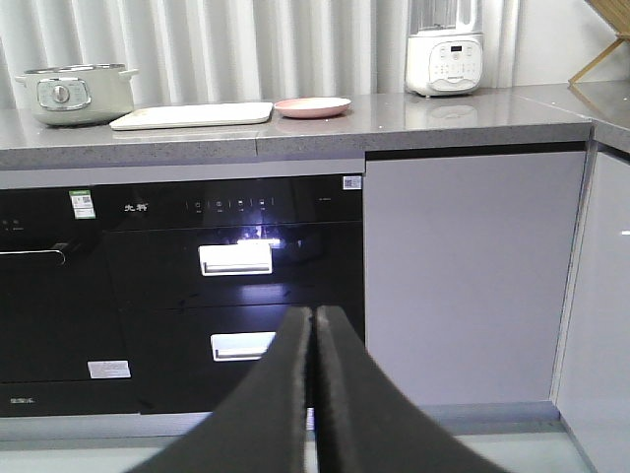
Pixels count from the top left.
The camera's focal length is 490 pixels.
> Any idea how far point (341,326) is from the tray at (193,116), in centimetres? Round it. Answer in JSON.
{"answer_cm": 121}
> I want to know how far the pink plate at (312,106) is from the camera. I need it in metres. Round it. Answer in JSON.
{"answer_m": 1.20}
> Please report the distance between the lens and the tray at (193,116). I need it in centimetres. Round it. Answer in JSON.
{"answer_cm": 123}
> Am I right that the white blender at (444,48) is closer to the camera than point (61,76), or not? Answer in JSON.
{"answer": false}
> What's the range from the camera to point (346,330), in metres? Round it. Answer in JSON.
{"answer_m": 0.10}
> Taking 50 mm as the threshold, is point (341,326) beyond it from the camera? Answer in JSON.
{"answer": true}
